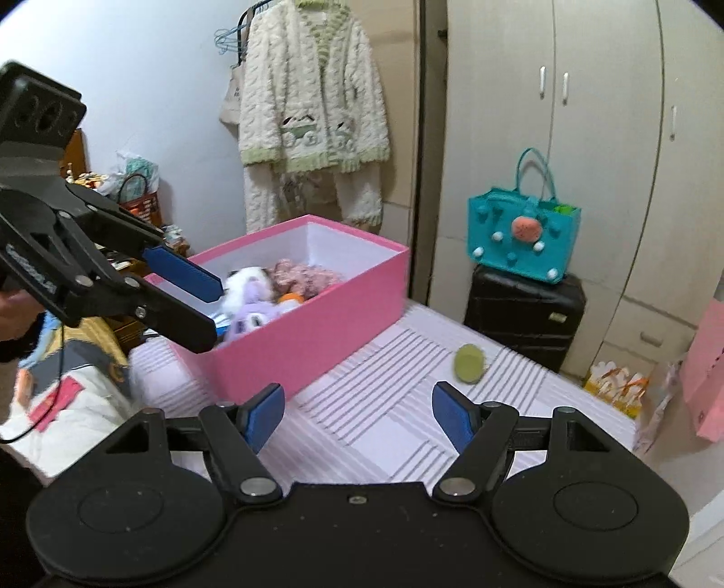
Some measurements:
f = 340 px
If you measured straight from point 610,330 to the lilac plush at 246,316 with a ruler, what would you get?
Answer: 116.5 centimetres
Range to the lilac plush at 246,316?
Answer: 36.5 centimetres
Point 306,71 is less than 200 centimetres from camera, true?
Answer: Yes
